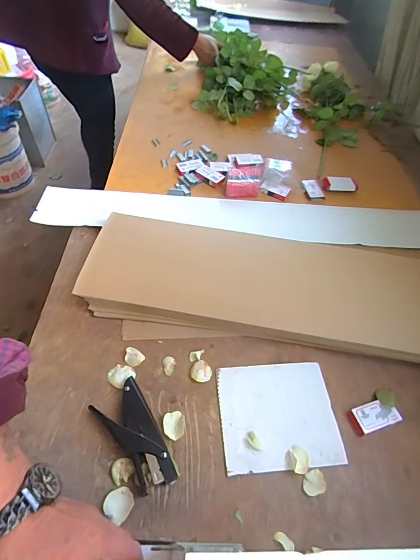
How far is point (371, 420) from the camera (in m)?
0.521
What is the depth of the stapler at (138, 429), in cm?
47.9
